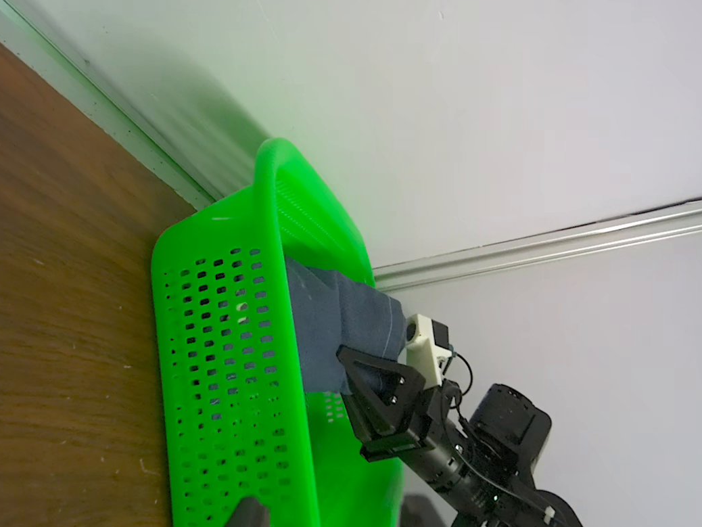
Q1. Which direction and how far sideways to align the fingertips with the green basket located at (262, 440)?
A1. left by 3.2 cm

Q2. The green basket located at (262, 440) is how far from the camera?
A2. 22.5 cm

